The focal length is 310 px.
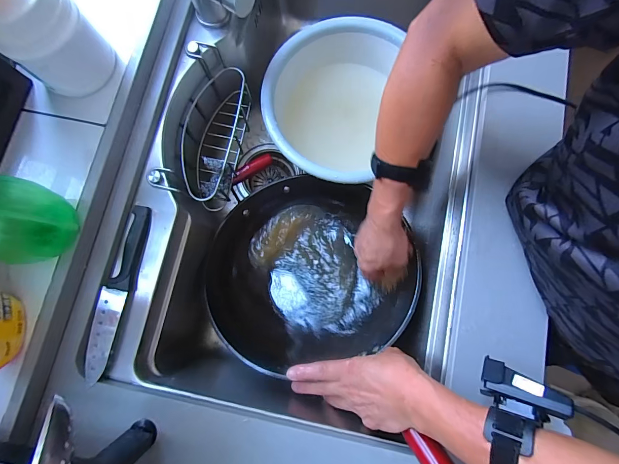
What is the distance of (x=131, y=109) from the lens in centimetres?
44.0

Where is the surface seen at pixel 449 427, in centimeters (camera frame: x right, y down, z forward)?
(13.4, 18.7, 29.8)

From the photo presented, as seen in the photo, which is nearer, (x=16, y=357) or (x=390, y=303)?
(x=16, y=357)

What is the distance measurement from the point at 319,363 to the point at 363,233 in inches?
7.77

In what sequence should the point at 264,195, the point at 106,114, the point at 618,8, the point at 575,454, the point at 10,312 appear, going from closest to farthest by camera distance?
the point at 618,8
the point at 575,454
the point at 10,312
the point at 106,114
the point at 264,195

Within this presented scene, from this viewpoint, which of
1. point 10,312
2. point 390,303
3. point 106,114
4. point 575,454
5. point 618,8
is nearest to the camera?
point 618,8

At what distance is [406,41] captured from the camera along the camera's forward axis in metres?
0.313

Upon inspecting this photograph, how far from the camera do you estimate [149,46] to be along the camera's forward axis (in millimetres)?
453

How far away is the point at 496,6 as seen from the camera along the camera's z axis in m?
0.220

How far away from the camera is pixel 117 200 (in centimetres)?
43.0

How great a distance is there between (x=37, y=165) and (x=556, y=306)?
64.7 cm

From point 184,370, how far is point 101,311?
0.494ft

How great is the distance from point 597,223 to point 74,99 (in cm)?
58.4

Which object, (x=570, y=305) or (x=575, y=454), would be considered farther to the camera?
(x=570, y=305)

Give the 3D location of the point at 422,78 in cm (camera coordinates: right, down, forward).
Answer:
(10.9, -14.8, 30.1)

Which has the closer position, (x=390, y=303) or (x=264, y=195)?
(x=390, y=303)

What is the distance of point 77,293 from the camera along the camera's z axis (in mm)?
403

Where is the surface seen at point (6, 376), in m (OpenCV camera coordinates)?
(-0.349, 0.166, 0.360)

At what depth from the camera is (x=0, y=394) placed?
0.356m

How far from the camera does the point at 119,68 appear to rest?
42.9 cm

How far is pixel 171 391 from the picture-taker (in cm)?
39.3

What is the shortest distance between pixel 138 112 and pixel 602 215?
0.532 meters

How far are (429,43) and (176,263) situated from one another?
16.46 inches
